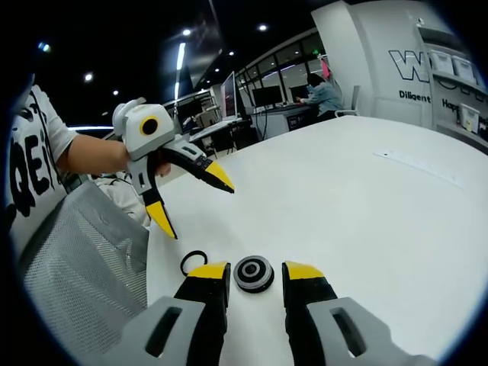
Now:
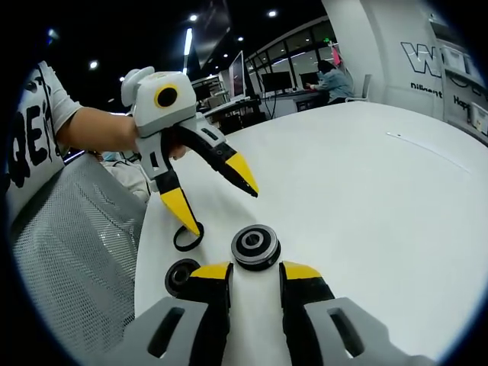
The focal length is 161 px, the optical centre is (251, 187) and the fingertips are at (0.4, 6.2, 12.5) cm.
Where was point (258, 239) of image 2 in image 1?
[256, 268]
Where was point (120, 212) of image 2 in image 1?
[123, 237]
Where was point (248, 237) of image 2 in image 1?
[247, 267]
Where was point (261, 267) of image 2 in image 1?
[259, 290]
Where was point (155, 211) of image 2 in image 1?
[156, 235]
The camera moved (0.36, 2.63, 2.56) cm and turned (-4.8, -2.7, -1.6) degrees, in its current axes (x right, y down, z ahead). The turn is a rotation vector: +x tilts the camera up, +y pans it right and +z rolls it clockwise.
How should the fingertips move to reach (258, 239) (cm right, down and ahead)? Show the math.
Match in image 1: (256, 268)
Lens distortion: too large to triangulate
Depth ≈ 13.5 cm
Right of the camera = (x - centre x) · depth / focal length = (258 - 251) · 13.5 / 161 = 0.6 cm
Down from the camera = (y - centre y) · depth / focal length = (239 - 187) · 13.5 / 161 = 4.4 cm
From the fingertips = (right, down, depth) - fingertips = (0.6, 4.4, 13.5) - (0.4, 6.2, 12.5) = (0.2, -1.8, 1.0) cm
Between the fingers? maybe
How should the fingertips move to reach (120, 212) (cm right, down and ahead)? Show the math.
Match in image 1: (123, 237)
Lens distortion: large, but it mostly cancels out here
Corrected for the turn = (123, 237) rotated by (4.8, 2.7, 1.6) degrees = (136, 218)
Disparity in x = 136 - 120 = 16 px
Pixels from centre = 136 - 251 = -115 px
Depth = (focal length · move right - pixels from centre · move ahead) / disparity = (161 · 0.36 - (-115) · 2.56) / 16 = (57.96 - (-294.4)) / 16 = 352.36 / 16 = 22.0 cm
Right of the camera ≈ -24.1 cm
Down from the camera ≈ 4.7 cm
From the fingertips = (right, down, depth) - fingertips = (-24.1, 4.7, 22.0) - (0.4, 6.2, 12.5) = (-24.5, -1.5, 9.5) cm
Between the fingers? no
